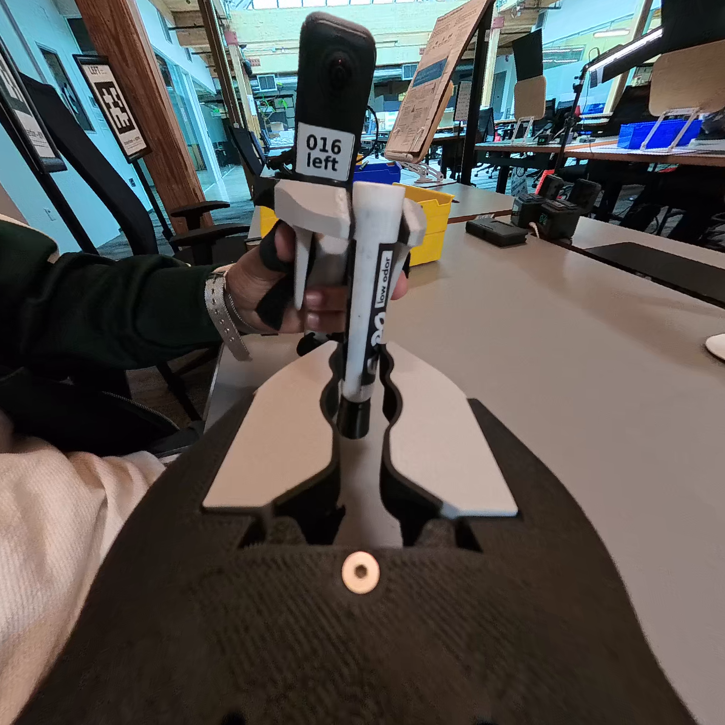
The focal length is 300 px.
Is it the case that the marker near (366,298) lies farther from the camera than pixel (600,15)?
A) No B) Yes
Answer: A
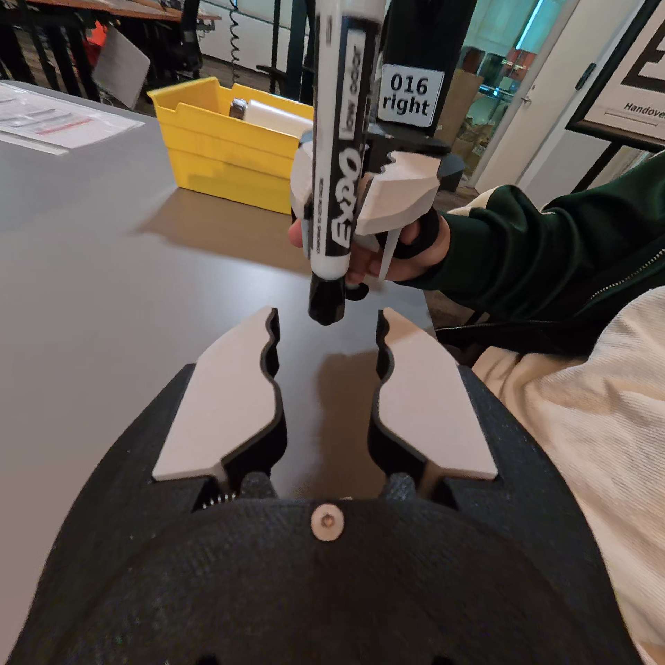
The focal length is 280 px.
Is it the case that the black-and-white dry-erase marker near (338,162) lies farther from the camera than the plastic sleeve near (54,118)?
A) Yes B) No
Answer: B
